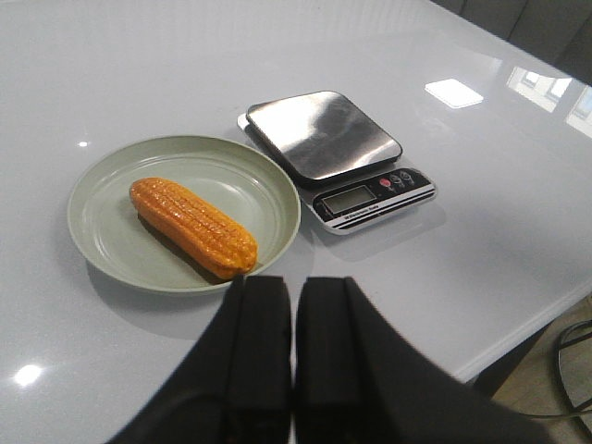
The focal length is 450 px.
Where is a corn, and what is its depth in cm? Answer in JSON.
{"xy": [215, 240], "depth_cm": 35.9}
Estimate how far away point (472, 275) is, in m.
0.430
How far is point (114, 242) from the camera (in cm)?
38.2
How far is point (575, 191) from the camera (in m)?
0.551
